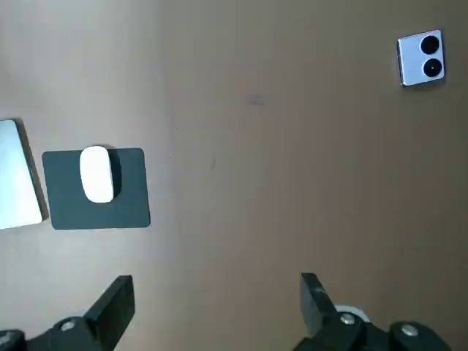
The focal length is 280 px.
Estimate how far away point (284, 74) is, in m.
0.53
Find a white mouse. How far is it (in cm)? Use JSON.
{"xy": [95, 161], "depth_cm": 55.1}
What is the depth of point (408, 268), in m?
0.58
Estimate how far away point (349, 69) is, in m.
0.53
